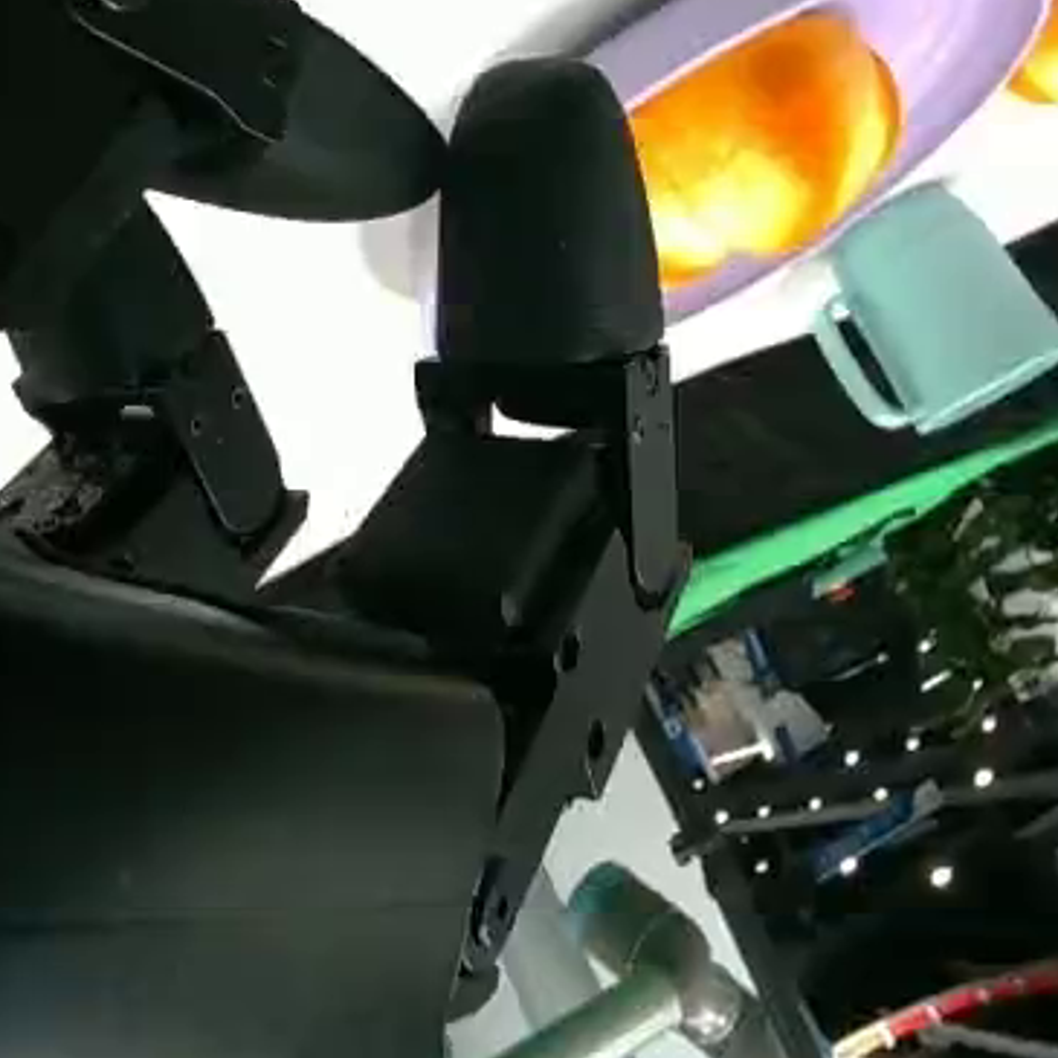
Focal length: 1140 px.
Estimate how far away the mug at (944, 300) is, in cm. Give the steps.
Actual size: about 9.6 cm
Edge pixels: (834, 374), (1010, 257)
Apparent size = sqrt((1010 - 834)^2 + (374 - 257)^2) = 211 px
Distance = focal length * actual size / apparent size = 1140 * 9.6 / 211 = 51.9 cm
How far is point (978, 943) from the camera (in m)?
4.774
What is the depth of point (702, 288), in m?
0.408
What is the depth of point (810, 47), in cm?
27.1
